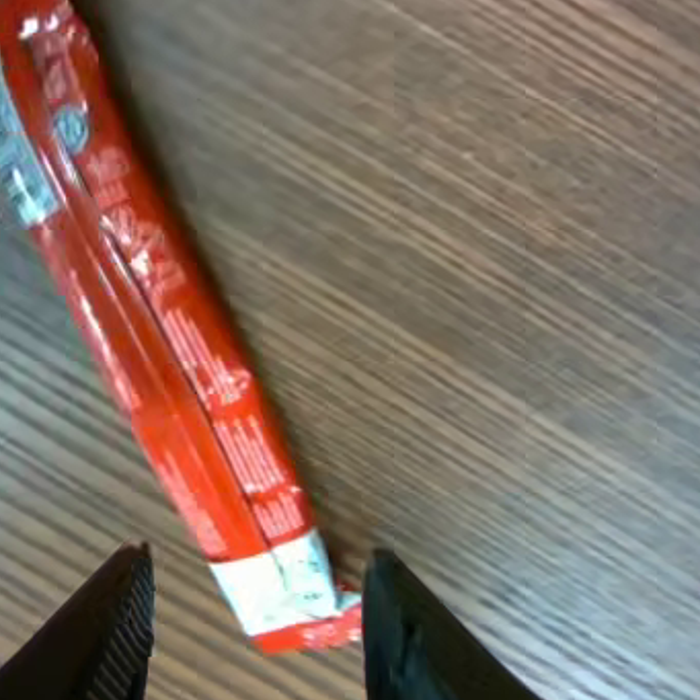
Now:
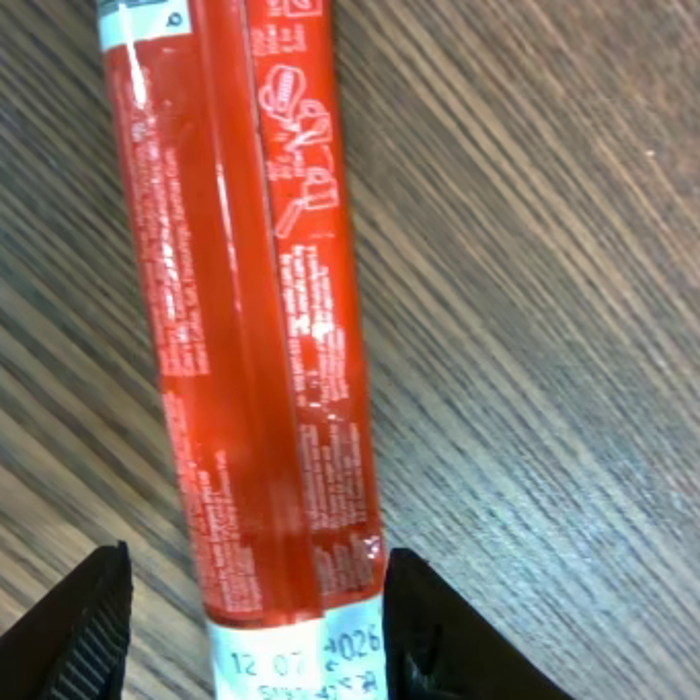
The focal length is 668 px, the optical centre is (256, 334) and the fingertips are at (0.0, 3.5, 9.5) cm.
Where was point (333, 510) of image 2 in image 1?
[257, 478]
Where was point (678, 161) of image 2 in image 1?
[494, 153]
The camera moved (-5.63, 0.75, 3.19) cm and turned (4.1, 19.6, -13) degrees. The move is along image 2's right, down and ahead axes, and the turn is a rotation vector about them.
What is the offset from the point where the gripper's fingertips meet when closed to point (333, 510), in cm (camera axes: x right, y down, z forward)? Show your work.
Match in image 1: (257, 478)
Lens distortion: small
Without the rotation = (257, 478) rotated by (-4.1, -19.6, 13) degrees = (-24, 510)
Shift in x = -24 - 333 = -357 px
Pixels from centre = -24 - 256 = -280 px
Depth = (focal length * move right - pixels from centre * move ahead) / shift = (668 * (-5.63) - (-280) * 3.19) / (-357) = (-3760.84 - (-893.2)) / (-357) = -2867.64 / (-357) = 8.0 cm
Right of the camera = (x - centre x) * depth / focal length = (333 - 256) * 8.0 / 668 = 0.9 cm
Down from the camera = (y - centre y) * depth / focal length = (510 - 334) * 8.0 / 668 = 2.1 cm
From the fingertips = (right, down, depth) - fingertips = (0.9, 2.1, 8.0) - (0.0, 3.5, 9.5) = (0.9, -1.4, -1.5) cm
Between the fingers? no
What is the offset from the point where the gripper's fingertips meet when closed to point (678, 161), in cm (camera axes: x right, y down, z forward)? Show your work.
Match in image 1: (494, 153)
Lens distortion: small
Without the rotation = (494, 153) rotated by (-4.1, -19.6, 13) degrees = (282, 242)
Shift in x = 282 - 678 = -396 px
Pixels from centre = 282 - 256 = 26 px
Depth = (focal length * move right - pixels from centre * move ahead) / shift = (668 * (-5.63) - 26 * 3.19) / (-396) = (-3760.84 - 82.94) / (-396) = -3843.78 / (-396) = 9.7 cm
Right of the camera = (x - centre x) * depth / focal length = (678 - 256) * 9.7 / 668 = 6.1 cm
Down from the camera = (y - centre y) * depth / focal length = (161 - 334) * 9.7 / 668 = -2.5 cm
From the fingertips = (right, down, depth) - fingertips = (6.1, -2.5, 9.7) - (0.0, 3.5, 9.5) = (6.1, -6.0, 0.2) cm
Between the fingers? no
